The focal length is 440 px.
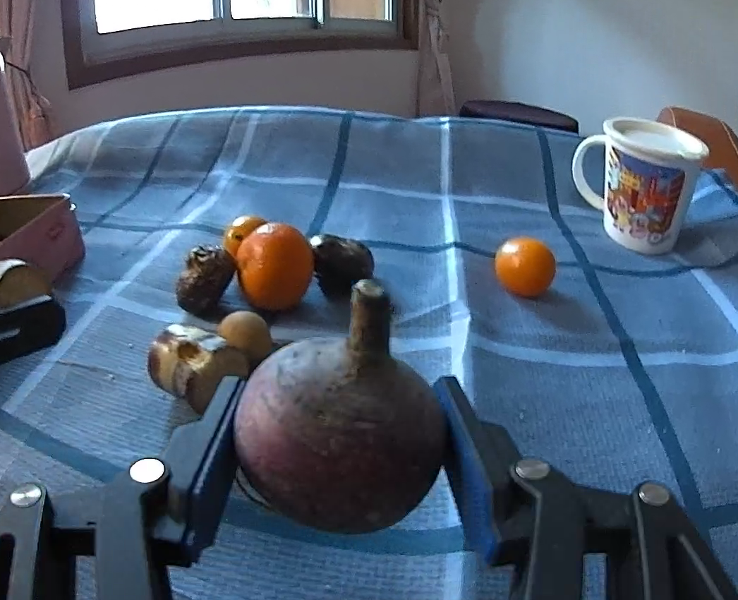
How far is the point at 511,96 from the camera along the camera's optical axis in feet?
7.483

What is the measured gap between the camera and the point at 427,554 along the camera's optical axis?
0.410 feet

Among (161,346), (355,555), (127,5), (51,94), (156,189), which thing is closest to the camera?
(355,555)

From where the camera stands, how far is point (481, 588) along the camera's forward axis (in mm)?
112

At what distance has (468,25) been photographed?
2.186m

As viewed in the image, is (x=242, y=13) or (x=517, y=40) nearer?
(x=242, y=13)

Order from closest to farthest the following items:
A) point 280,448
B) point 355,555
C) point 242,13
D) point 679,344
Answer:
1. point 280,448
2. point 355,555
3. point 679,344
4. point 242,13

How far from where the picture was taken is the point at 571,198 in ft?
1.239

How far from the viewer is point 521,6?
1945 mm

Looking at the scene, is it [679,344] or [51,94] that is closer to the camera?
[679,344]

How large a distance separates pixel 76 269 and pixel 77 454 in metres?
0.181

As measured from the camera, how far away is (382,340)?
90 millimetres

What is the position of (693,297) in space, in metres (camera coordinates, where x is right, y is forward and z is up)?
(0.237, 0.248, -0.002)

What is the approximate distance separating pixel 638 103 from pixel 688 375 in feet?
7.786

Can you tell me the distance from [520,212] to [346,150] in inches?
7.08

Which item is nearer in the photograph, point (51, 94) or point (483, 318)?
point (483, 318)

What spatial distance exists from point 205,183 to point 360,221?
16.9 centimetres

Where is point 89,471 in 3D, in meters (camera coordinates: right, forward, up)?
(-0.110, 0.137, -0.071)

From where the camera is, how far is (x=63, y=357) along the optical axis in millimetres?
187

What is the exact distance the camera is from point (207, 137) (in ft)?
1.419

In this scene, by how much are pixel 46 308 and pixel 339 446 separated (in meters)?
0.118

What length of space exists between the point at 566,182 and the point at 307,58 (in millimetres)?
1575

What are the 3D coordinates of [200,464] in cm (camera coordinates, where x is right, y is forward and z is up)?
(-3.2, 7.5, -3.3)
